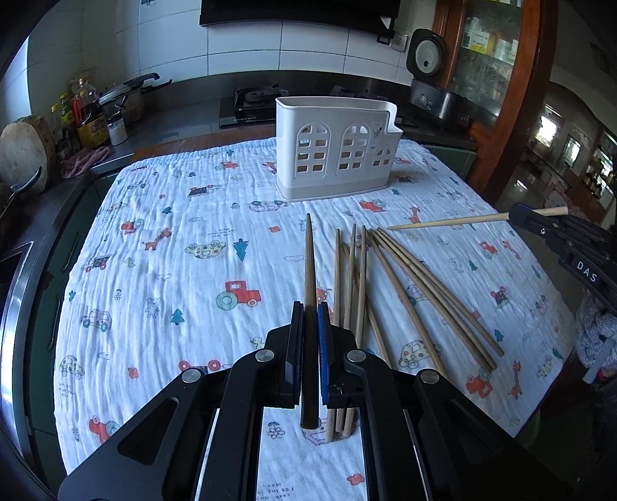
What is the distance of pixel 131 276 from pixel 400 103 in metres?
1.40

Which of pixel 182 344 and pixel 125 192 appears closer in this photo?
pixel 182 344

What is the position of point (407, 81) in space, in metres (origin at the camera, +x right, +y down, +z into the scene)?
(0.563, -0.980, 1.058)

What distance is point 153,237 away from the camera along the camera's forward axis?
0.28m

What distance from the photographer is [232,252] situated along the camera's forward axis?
269 millimetres

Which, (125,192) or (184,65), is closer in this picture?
(125,192)

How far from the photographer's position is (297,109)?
0.24 meters

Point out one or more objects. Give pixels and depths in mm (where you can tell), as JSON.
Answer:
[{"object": "loose chopsticks", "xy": [400, 291], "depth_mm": 244}, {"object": "cartoon-print cloth", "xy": [174, 251], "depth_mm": 260}, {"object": "white utensil holder", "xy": [336, 150], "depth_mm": 303}, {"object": "dark chopstick", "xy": [309, 262]}]

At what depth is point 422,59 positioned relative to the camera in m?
0.81

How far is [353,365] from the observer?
0.243 feet

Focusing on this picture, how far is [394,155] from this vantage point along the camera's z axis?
0.35 m

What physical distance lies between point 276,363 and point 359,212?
28.7 cm

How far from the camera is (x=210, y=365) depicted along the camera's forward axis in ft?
0.59

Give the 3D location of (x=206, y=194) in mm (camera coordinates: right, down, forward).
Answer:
(-167, -87, 345)

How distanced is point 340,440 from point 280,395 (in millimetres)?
138

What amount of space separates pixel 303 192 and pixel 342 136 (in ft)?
0.33

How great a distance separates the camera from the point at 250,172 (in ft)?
1.29

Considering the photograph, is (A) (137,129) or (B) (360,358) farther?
(A) (137,129)
